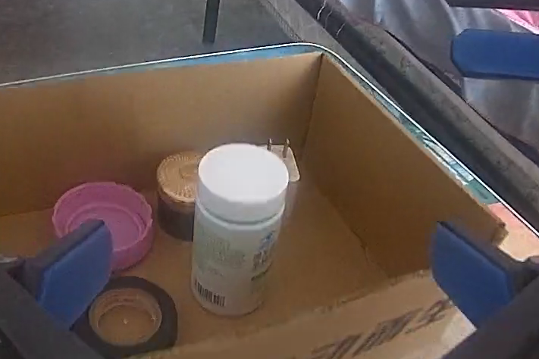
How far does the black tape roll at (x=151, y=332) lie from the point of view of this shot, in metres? 0.329 m.
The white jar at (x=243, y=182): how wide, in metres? 0.049 m.
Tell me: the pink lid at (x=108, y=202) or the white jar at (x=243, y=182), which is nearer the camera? The white jar.
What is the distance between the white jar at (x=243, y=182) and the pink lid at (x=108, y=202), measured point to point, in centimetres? 15.0 cm.
